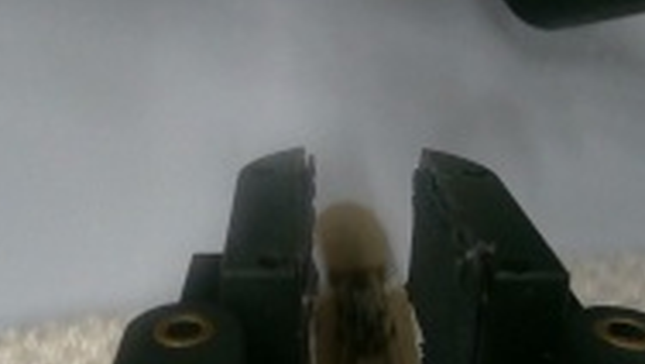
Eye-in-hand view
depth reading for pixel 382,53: 140 millimetres
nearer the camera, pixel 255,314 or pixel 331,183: pixel 255,314
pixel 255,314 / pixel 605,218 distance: 78 millimetres
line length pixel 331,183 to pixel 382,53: 28 millimetres
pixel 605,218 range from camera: 128 millimetres
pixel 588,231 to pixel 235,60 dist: 70 millimetres
